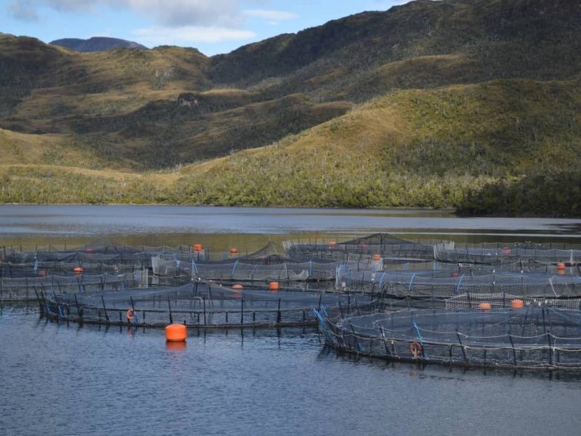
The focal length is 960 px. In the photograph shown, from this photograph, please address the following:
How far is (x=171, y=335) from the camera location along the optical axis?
43165mm

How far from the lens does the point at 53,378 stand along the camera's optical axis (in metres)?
37.6

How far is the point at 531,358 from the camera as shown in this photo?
123 feet

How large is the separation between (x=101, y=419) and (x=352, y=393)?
896 cm

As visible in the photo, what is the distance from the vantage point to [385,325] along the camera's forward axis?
4193cm

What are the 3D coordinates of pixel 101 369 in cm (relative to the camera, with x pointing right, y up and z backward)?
(-760, -609, -3888)

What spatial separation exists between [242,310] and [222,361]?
267 inches

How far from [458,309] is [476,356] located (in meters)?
6.38

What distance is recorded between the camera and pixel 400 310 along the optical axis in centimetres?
4759

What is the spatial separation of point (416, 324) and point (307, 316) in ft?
23.1

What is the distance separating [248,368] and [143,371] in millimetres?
4158

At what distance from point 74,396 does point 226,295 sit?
15.6m

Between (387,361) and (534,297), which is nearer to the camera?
(387,361)

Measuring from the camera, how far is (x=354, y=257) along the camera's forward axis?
75764mm

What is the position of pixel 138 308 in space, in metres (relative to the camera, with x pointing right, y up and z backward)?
(-7.65, -4.57, -48.67)

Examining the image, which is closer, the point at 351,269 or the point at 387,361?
the point at 387,361

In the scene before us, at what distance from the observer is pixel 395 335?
40.5 metres

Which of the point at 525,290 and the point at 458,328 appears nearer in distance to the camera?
the point at 458,328

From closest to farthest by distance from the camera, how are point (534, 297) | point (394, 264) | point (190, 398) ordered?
point (190, 398)
point (534, 297)
point (394, 264)

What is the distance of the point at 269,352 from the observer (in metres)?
41.7

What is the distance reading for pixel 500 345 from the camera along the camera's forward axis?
128 ft

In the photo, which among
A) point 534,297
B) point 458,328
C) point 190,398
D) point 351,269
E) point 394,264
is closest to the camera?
point 190,398

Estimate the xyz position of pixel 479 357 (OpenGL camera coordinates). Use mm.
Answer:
(7527, -5547, -38086)
